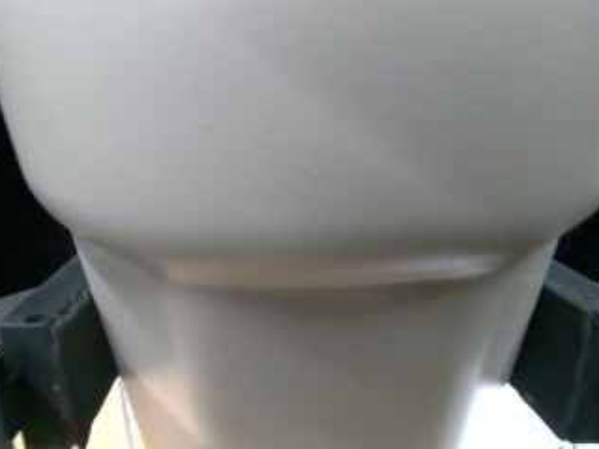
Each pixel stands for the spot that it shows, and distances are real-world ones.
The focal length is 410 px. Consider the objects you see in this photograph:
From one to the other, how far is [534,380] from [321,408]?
0.142ft

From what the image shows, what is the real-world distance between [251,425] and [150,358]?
0.019m

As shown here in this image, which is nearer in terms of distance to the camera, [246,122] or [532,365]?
[246,122]

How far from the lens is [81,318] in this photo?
0.066 meters

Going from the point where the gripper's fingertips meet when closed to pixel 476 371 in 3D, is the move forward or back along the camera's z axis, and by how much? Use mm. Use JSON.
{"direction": "back", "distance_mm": 47}

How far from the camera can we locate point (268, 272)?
0.048 m

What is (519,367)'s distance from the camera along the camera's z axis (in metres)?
0.082

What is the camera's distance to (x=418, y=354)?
5.9 cm

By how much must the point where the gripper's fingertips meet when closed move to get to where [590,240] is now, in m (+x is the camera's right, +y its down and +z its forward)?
(1.198, 0.059, 1.666)

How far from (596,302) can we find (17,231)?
161.2 centimetres

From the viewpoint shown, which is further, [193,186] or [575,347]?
[575,347]

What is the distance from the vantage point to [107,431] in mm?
367

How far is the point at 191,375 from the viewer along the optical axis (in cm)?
6.0

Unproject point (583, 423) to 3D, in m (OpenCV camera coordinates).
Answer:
(0.047, 0.033, 0.072)

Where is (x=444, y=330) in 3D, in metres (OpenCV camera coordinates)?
(0.020, 0.015, 0.058)

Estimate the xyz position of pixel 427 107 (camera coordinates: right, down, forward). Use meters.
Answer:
(0.012, -0.011, 0.041)

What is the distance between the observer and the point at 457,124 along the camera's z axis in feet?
0.137

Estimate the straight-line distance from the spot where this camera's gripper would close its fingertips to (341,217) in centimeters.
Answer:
6.9

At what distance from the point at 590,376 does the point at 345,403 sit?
41 millimetres

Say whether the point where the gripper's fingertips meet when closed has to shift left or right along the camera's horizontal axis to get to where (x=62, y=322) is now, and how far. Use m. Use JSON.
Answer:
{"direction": "left", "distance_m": 0.037}

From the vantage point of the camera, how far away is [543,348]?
0.076 m

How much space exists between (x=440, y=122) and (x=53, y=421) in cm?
7.2

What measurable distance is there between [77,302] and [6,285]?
1.603 metres

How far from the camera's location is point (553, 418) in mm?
75
